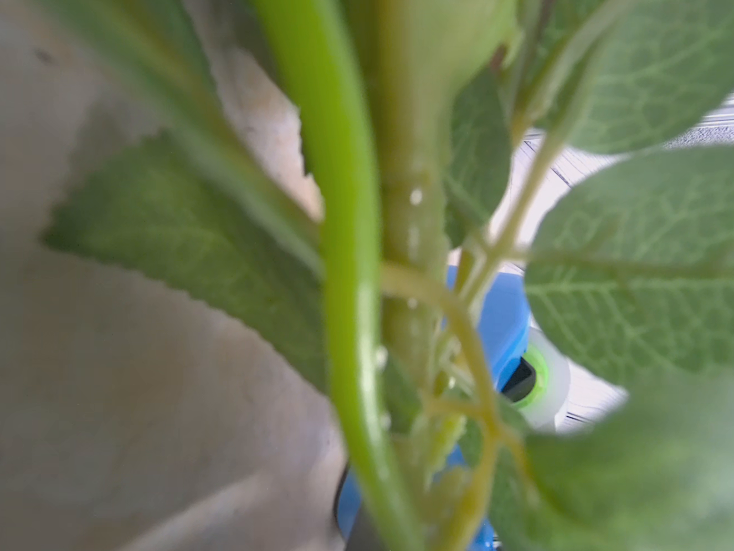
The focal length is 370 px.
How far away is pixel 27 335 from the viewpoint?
4.2 centimetres

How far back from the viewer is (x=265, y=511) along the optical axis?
8.0 centimetres

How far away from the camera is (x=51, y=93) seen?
0.142ft

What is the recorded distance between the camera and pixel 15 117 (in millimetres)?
40

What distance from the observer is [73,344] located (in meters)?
0.046

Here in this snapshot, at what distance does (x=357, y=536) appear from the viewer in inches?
2.59

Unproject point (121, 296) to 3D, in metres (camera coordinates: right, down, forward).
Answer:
(-0.033, 0.003, 0.051)

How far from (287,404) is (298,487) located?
0.022 m

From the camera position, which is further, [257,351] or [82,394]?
[257,351]

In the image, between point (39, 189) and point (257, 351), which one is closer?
point (39, 189)

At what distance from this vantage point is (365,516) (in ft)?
0.222

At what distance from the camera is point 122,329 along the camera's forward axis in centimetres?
5.1

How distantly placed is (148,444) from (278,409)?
30 mm

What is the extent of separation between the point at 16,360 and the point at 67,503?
18 millimetres

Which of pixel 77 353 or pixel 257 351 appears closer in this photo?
pixel 77 353

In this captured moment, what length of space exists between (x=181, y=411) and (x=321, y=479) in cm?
5.4

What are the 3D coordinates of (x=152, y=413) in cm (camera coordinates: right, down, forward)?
(-3.0, 1.8, 5.5)

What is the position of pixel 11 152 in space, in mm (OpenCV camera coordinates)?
(-36, -12, 40)

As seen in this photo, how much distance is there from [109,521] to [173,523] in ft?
0.035

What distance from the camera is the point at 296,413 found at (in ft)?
0.288
